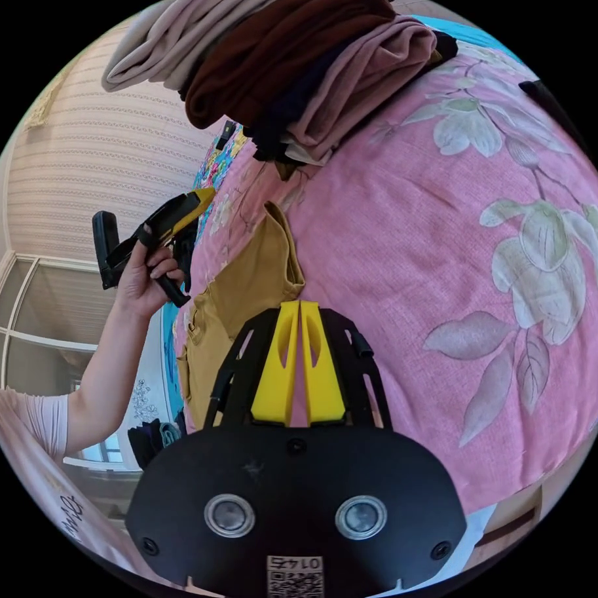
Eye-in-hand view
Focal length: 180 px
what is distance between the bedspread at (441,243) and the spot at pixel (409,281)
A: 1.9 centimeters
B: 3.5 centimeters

B

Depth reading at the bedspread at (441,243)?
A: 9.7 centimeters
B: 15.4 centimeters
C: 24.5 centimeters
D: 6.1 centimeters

A

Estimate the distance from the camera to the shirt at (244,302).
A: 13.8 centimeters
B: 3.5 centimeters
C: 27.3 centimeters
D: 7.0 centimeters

C

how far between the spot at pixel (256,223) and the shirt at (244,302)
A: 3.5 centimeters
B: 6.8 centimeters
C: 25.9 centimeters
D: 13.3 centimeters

D

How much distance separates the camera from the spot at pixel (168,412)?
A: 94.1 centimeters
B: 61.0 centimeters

A

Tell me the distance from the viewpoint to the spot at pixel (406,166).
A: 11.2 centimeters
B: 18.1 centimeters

A

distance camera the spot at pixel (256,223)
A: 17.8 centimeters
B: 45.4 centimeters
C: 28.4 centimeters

C

